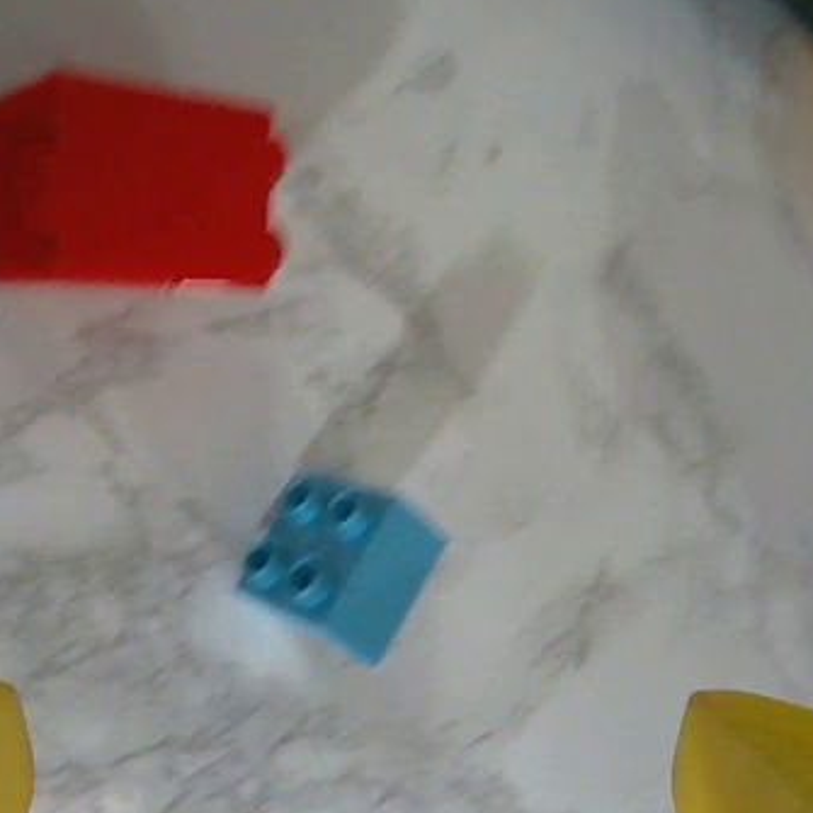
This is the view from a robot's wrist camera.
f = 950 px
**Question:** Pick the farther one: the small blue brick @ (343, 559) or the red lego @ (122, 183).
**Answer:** The small blue brick

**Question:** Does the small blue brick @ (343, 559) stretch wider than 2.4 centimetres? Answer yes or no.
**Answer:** Yes

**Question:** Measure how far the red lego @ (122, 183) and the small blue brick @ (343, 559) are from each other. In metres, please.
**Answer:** 0.084 metres

